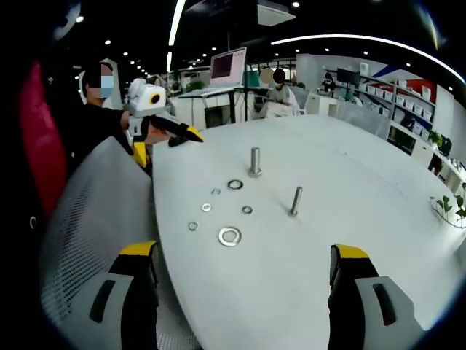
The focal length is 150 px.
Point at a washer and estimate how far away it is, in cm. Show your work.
Location: (227, 243)
Opposite edges: (218, 236), (241, 236)
Span in pixels = 241 − 218 = 23 px
Actual span ≈ 3.5 cm
Distance from the camera = focal length × actual span / span in pixels = 150 × 3.5 / 23 = 22.8 cm
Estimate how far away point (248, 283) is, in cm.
16.4
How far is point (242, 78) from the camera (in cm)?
66.2
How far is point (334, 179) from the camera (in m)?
0.336
